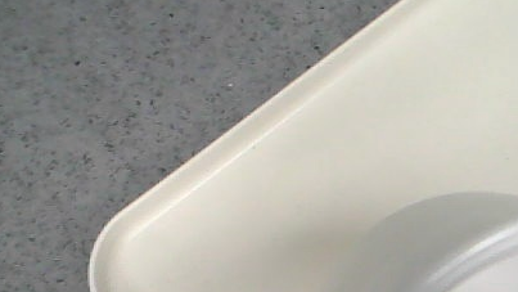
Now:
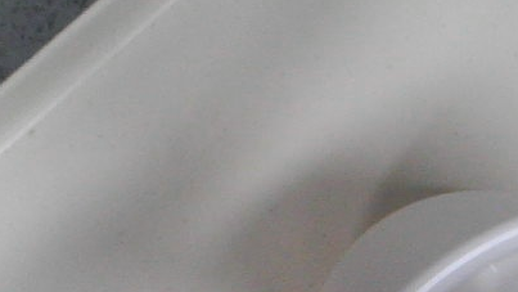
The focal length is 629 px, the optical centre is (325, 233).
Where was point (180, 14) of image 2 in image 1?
[343, 85]
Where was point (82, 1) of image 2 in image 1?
[288, 78]
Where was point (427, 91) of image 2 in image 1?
[490, 133]
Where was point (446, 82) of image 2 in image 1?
[503, 128]
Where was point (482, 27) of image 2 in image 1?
out of view
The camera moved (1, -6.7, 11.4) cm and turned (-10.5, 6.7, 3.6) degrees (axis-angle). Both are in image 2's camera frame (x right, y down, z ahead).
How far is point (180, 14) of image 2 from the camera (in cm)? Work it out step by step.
In image 1: (343, 85)
Lens distortion: small
With the camera's turn undone = (343, 85) rotated by (10.5, -6.7, -3.6) degrees = (254, -43)
Shift in x = 254 - 180 = 74 px
Pixels from centre = 254 - 325 = -71 px
Depth = (focal length · move right - pixels from centre · move ahead) / shift = (629 · 1 - (-71) · 11.4) / 74 = (629 - (-809.4)) / 74 = 1438.4 / 74 = 19.4 cm
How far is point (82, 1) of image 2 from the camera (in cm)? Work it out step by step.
In image 1: (288, 78)
Lens distortion: small
With the camera's turn undone = (288, 78) rotated by (10.5, -6.7, -3.6) degrees = (194, -50)
Shift in x = 194 - 82 = 112 px
Pixels from centre = 194 - 325 = -131 px
Depth = (focal length · move right - pixels from centre · move ahead) / shift = (629 · 1 - (-131) · 11.4) / 112 = (629 - (-1493.4)) / 112 = 2122.4 / 112 = 18.9 cm
